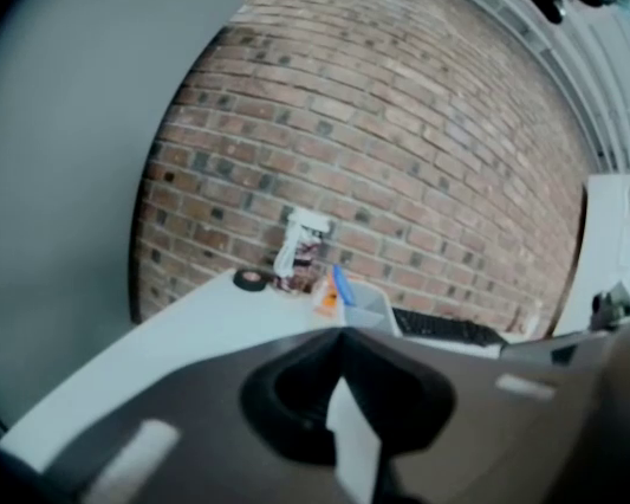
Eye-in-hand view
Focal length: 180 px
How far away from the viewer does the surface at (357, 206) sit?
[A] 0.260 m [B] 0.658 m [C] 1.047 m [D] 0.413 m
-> [D] 0.413 m
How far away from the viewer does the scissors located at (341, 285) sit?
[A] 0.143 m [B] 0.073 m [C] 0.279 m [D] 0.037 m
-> [C] 0.279 m
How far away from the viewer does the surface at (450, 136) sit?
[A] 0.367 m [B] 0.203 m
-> [A] 0.367 m
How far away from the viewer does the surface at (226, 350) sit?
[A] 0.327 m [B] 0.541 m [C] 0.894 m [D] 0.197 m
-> [D] 0.197 m
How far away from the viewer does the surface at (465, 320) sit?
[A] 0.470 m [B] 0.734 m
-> [A] 0.470 m
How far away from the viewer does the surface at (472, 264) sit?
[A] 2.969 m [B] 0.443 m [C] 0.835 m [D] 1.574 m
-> [B] 0.443 m
